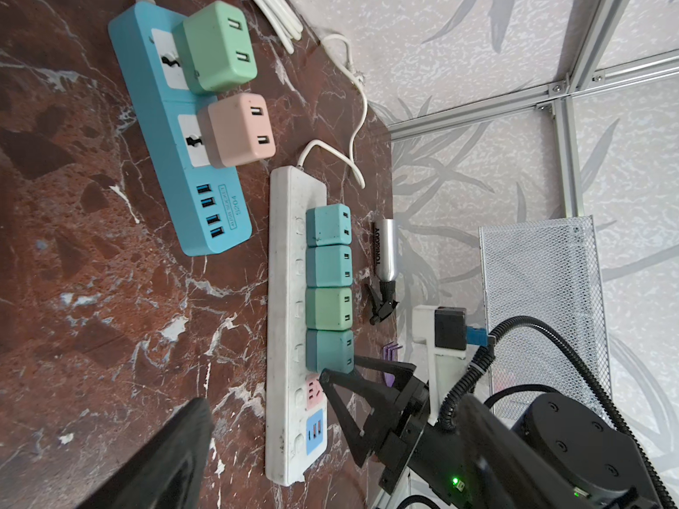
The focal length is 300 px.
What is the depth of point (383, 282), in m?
0.587
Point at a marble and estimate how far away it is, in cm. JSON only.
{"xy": [77, 327], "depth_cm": 17.3}
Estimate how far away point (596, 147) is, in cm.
60.3
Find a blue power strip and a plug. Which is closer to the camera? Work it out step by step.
Blue power strip: pixel (203, 192), depth ≈ 21.9 cm
Plug: pixel (211, 37), depth ≈ 18.9 cm
Compare the depths: 18.9 < 21.9
Closer: plug
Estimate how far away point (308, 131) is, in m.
0.407
